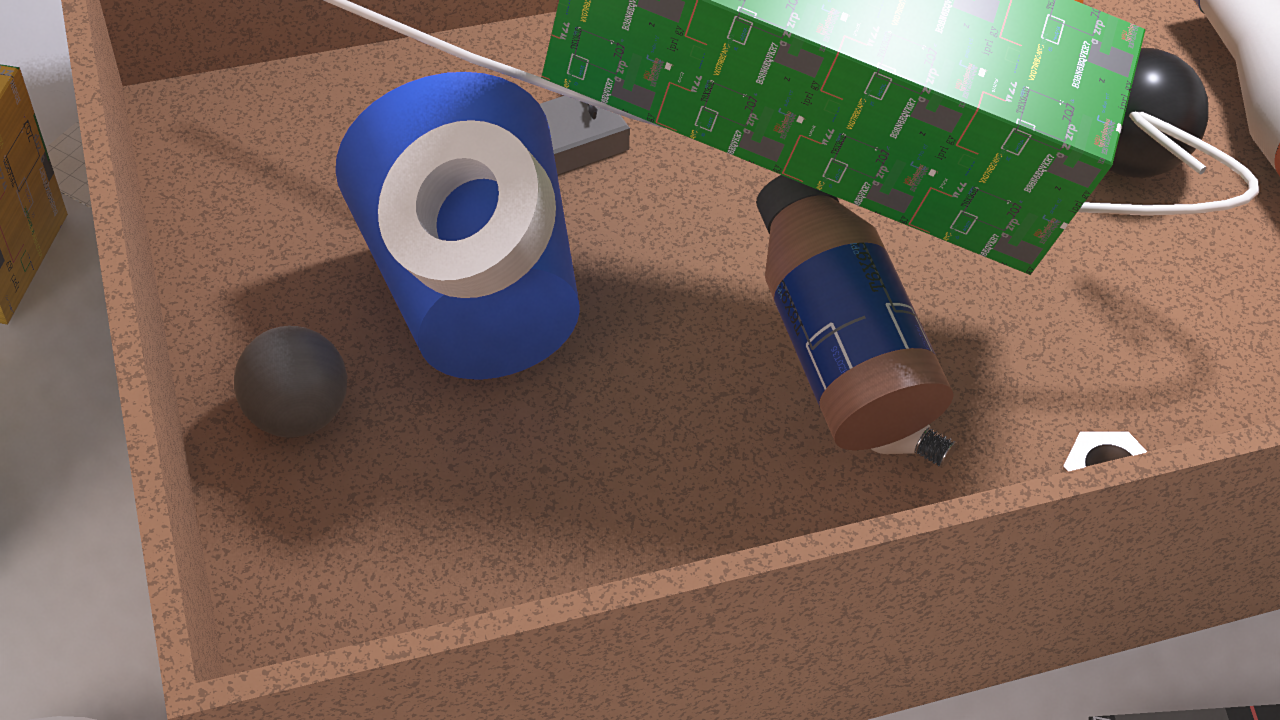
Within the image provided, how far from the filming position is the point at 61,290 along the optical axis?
72.7 cm

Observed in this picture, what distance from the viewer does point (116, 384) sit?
0.697 meters

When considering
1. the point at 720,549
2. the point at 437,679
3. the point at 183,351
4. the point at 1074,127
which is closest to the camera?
the point at 437,679

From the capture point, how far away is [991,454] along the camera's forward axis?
2.248 ft

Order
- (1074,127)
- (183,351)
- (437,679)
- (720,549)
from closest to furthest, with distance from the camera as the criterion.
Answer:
(437,679) → (1074,127) → (720,549) → (183,351)

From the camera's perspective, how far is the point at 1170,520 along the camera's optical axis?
564 millimetres

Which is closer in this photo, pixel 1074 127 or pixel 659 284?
pixel 1074 127

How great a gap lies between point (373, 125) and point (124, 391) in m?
0.177

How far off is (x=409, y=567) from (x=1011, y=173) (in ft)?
0.853

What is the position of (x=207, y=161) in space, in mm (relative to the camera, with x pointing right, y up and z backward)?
(-191, 88, -772)

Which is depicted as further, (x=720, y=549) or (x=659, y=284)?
(x=659, y=284)

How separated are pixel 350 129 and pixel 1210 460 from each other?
0.348 m

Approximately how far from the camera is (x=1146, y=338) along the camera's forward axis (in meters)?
0.725

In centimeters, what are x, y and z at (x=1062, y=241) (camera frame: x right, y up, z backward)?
(18.3, 5.1, -75.8)

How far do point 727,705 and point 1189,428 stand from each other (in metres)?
0.243

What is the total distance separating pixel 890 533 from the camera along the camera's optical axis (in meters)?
0.521

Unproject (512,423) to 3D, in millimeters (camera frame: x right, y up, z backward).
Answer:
(-50, -25, -687)

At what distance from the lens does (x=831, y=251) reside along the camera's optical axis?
645 millimetres

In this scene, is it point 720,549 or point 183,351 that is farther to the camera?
point 183,351

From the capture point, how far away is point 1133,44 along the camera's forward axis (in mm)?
619

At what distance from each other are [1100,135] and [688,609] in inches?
8.75

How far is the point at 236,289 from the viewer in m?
0.726

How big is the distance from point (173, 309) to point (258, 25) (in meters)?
0.154
